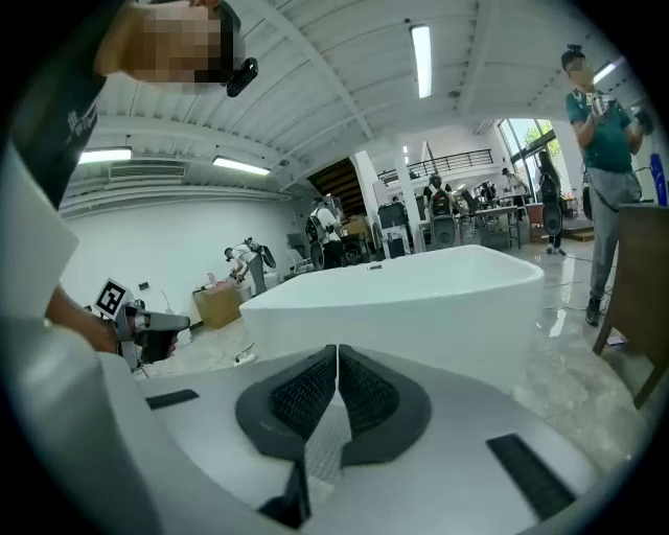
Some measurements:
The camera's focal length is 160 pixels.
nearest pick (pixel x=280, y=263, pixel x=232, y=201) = pixel x=232, y=201
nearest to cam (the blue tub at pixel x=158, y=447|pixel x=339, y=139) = not in this picture
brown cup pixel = no brown cup in view
